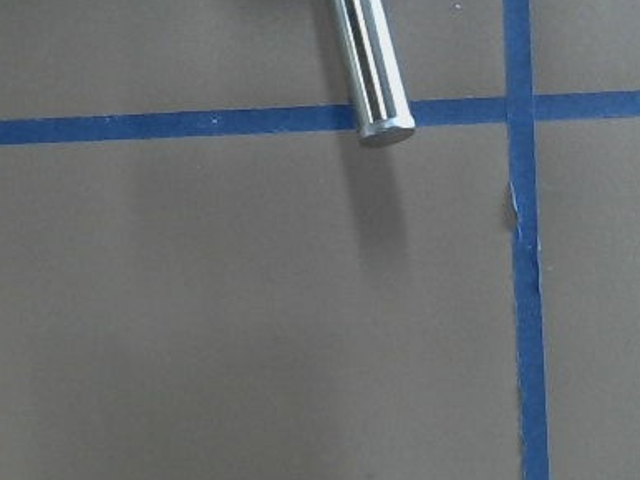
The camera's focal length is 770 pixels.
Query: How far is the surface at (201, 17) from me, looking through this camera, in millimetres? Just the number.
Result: 300
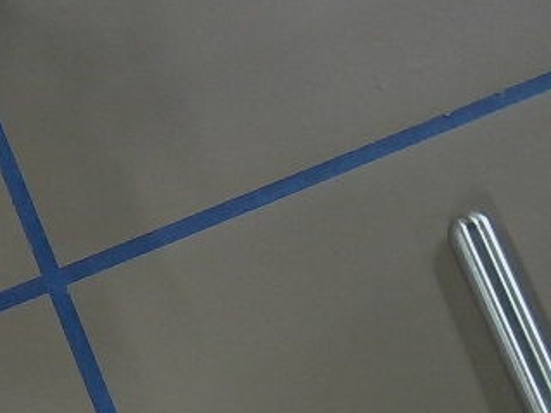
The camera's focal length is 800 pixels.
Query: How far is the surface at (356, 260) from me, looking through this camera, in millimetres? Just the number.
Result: 436
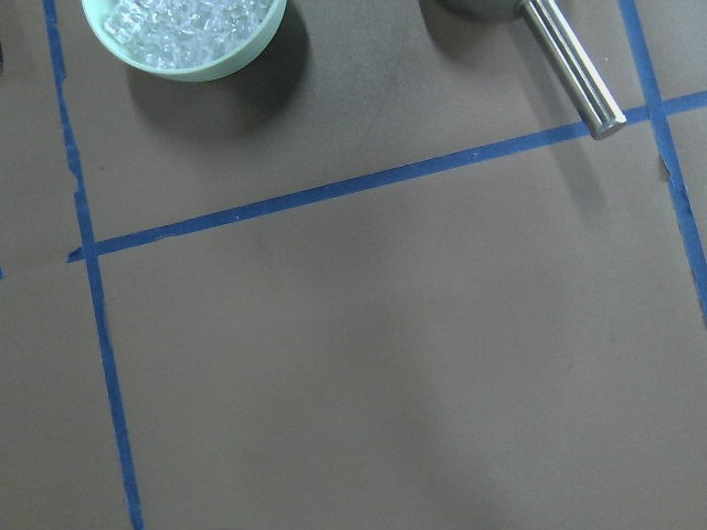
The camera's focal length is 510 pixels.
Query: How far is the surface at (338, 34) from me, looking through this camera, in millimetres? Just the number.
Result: 356
